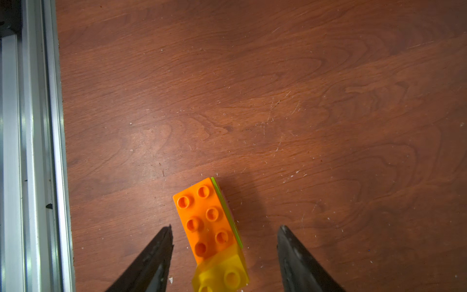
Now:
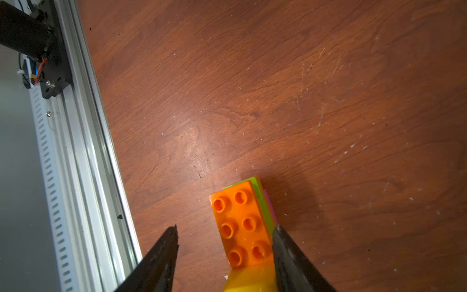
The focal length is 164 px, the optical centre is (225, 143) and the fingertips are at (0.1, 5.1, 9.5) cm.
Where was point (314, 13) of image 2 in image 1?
[287, 62]
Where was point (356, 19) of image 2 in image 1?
[314, 78]
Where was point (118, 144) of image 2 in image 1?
[69, 122]
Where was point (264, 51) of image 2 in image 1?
[245, 77]
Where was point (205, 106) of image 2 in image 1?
[183, 109]
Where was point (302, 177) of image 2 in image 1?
[257, 191]
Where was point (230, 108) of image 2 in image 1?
[206, 116]
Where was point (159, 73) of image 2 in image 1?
[140, 62]
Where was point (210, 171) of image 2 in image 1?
[174, 171]
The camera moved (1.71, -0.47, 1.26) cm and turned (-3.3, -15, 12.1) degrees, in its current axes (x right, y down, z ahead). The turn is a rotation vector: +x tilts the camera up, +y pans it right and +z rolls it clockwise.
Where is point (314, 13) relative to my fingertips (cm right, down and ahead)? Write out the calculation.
Same point in image 1: (287, 62)
Lens distortion: small
Without the rotation = (287, 62) rotated by (3.3, 15, -12.1) degrees = (322, 19)
Shift in x = 322 - 314 = 8 px, too small to triangulate
Estimated depth ≈ 16.7 cm
Right of the camera ≈ 9.1 cm
Down from the camera ≈ -12.3 cm
From the fingertips = (right, down, depth) - fingertips = (9.1, -12.3, 16.7) - (0.1, 5.1, 9.5) = (9.0, -17.4, 7.2) cm
Would the fingertips close on that exact spot? no
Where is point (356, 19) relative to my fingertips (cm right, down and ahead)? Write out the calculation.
Same point in image 1: (314, 78)
Lens distortion: small
Without the rotation = (314, 78) rotated by (3.3, 15, -12.1) degrees = (362, 26)
Shift in y = 26 - 19 = 7 px, too small to triangulate
Estimated depth ≈ 15.4 cm
Right of the camera ≈ 12.4 cm
Down from the camera ≈ -10.9 cm
From the fingertips = (right, down, depth) - fingertips = (12.4, -10.9, 15.4) - (0.1, 5.1, 9.5) = (12.3, -16.0, 5.9) cm
Would the fingertips close on that exact spot? no
